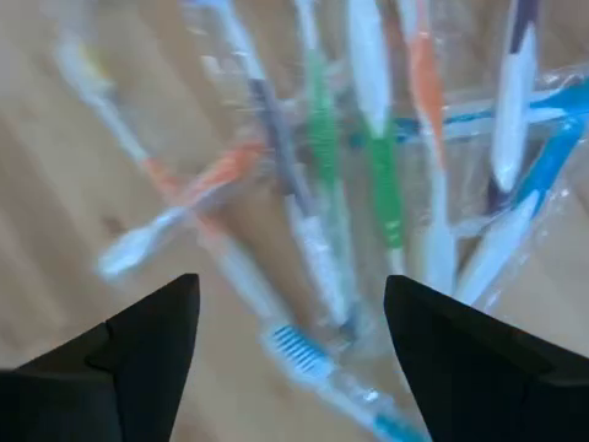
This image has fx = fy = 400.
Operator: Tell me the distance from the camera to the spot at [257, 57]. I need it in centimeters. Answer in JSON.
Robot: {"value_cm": 17.7}
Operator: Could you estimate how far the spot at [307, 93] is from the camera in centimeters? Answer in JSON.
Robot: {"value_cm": 17.7}
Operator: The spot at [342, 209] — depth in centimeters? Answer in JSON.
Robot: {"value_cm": 18.4}
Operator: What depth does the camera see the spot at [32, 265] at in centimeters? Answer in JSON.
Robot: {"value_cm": 20.4}
